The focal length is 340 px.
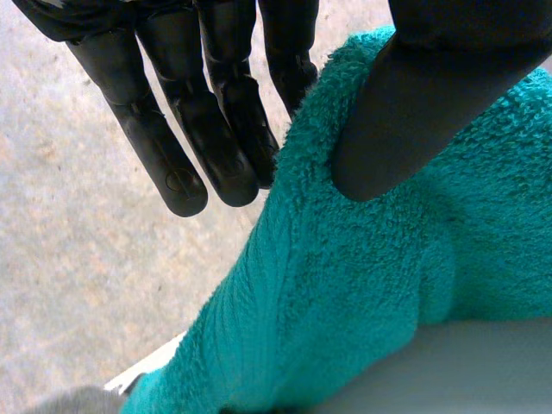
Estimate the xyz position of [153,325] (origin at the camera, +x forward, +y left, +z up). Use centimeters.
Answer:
(64.1, 23.5, -22.0)

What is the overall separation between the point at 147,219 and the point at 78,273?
0.15m

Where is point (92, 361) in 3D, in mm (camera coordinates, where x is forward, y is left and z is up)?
(602, 330, -273)

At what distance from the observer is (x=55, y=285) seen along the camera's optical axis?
1.905 ft

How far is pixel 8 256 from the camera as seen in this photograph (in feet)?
1.82

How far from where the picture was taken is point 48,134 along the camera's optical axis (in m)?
0.58

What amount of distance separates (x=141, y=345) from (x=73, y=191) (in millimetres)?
308

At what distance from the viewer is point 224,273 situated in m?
0.69

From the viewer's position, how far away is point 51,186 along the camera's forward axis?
57.8cm

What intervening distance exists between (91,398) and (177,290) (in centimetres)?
36.8

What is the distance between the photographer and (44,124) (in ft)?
1.88

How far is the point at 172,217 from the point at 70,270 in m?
0.20

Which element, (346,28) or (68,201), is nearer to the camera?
(68,201)

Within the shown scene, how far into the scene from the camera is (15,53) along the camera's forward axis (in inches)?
22.05

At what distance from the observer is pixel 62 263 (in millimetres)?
585

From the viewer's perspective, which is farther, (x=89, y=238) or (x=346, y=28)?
(x=346, y=28)

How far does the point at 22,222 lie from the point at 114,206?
142mm

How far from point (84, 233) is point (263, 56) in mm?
500

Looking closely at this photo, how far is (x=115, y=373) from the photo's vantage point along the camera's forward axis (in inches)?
24.23

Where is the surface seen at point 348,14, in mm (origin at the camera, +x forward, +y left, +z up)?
(803, -170, 468)
